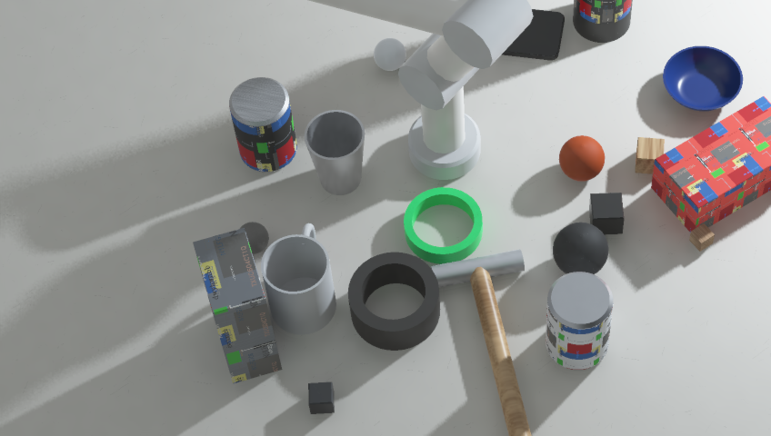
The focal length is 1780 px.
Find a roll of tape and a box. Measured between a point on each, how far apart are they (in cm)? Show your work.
Roll of tape: at (388, 274), depth ≈ 213.4 cm
Box: at (717, 168), depth ≈ 213.7 cm
Gap in the image plane ≈ 41.6 cm
Depth gap = 213.7 - 213.4 = 0.3 cm
Total distance = √(gap in the image plane² + depth gap²) = √(41.6² + 0.3²) = 41.6 cm
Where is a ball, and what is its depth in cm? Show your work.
Location: (580, 249)
Opposite edges: (553, 248), (608, 248)
Apparent size = 608 - 553 = 55 px
Real size ≈ 6.5 cm
Depth = focal length · real size / apparent size = 1780 · 6.5 / 55 = 210.4 cm
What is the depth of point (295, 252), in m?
2.11
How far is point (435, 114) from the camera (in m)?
2.14
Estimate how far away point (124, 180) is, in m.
2.25
